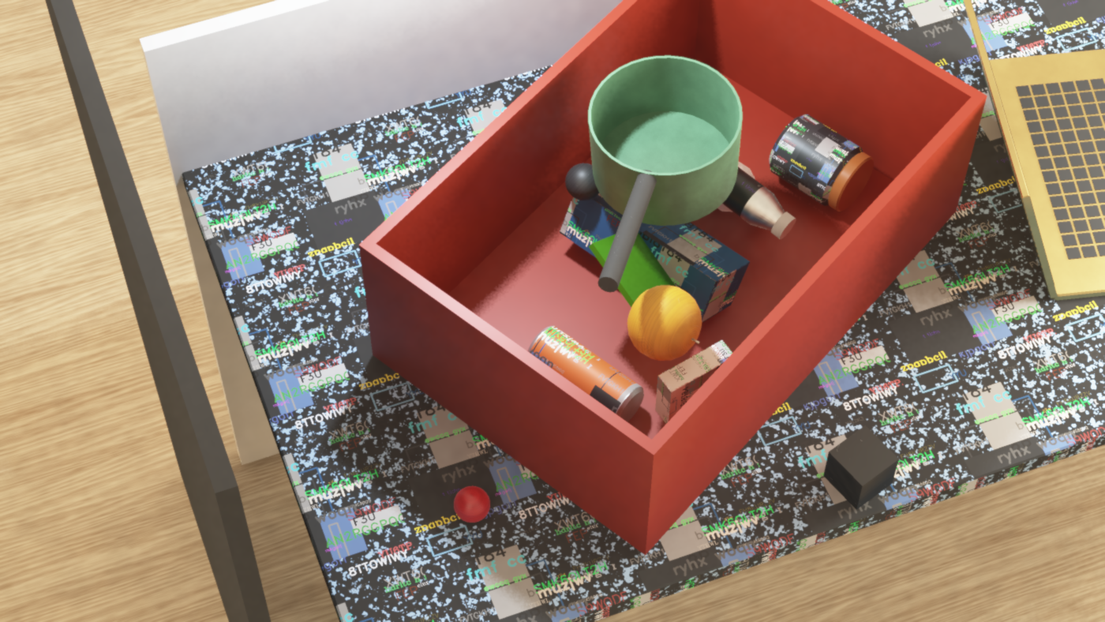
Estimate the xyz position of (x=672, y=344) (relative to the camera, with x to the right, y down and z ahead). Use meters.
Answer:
(0.128, 0.036, 2.341)

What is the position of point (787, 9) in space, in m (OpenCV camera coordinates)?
(0.275, -0.353, 2.552)

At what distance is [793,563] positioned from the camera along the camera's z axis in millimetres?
3157

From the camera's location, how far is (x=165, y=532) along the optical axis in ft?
10.44

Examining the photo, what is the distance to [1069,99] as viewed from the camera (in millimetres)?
2696

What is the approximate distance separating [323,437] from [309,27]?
1.564ft

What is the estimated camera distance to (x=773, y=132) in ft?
8.79

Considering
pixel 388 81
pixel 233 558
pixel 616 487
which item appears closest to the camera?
pixel 233 558

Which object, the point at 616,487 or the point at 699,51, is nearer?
the point at 616,487

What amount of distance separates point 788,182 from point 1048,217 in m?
0.31

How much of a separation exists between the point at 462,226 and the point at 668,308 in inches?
11.06

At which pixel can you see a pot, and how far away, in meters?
(661, 147), 2.493 meters

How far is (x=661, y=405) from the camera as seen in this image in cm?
243.6

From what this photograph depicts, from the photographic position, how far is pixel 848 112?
8.553ft

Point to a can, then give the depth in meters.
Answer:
[588,372], 2.427 meters

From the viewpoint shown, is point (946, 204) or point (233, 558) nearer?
point (233, 558)

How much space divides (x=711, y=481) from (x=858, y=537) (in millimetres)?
827

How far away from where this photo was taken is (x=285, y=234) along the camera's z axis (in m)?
2.60

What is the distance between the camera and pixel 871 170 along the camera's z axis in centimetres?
260.1
